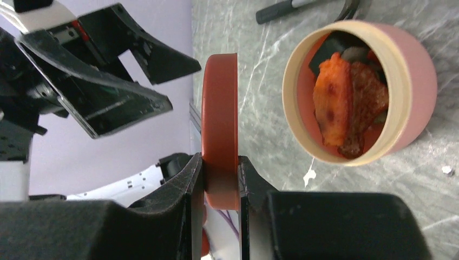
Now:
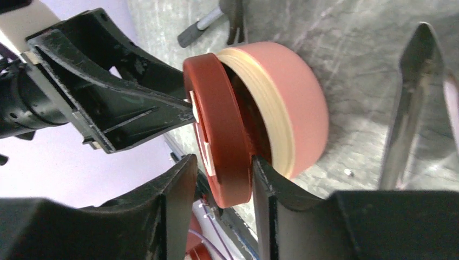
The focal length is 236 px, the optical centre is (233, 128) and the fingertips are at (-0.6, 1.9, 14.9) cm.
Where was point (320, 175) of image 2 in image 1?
[403, 169]
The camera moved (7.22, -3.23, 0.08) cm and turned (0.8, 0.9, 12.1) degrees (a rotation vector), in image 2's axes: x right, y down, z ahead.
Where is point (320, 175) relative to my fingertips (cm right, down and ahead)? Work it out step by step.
Same point in image 1: (403, 169)
Lens distortion: small
Corrected for the turn = (403, 169) rotated by (-0.8, -0.9, -12.1) degrees = (403, 136)
Parallax in x = 403 - 320 = 83 px
Pixels from centre = 403 - 233 = 170 px
Depth = (focal length * move right - pixels from centre * move ahead) / parallax = (236 * 7.22 - 170 * 0.08) / 83 = (1703.92 - 13.6) / 83 = 1690.32 / 83 = 20.4 cm
Right of the camera = (x - centre x) * depth / focal length = (320 - 233) * 20.4 / 236 = 7.5 cm
Down from the camera = (y - centre y) * depth / focal length = (175 - 128) * 20.4 / 236 = 4.1 cm
From the fingertips = (right, down, depth) - fingertips = (7.5, 4.1, 20.4) - (-0.6, 1.9, 14.9) = (8.1, 2.2, 5.5) cm
Is that point where the fingertips would close? no
